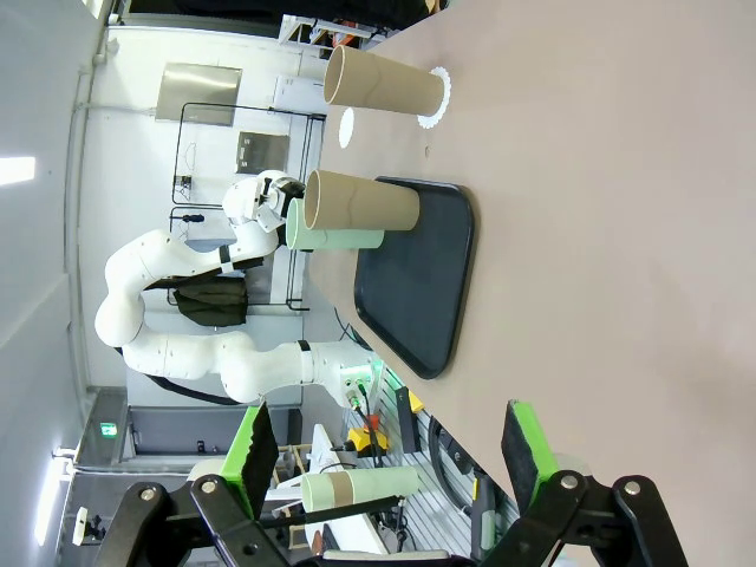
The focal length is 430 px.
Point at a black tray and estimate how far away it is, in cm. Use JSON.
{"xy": [410, 280], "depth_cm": 64.6}
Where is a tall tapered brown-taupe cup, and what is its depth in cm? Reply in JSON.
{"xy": [363, 79], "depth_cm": 50.7}
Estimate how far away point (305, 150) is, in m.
4.19
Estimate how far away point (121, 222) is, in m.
3.68
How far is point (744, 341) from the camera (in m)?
0.21
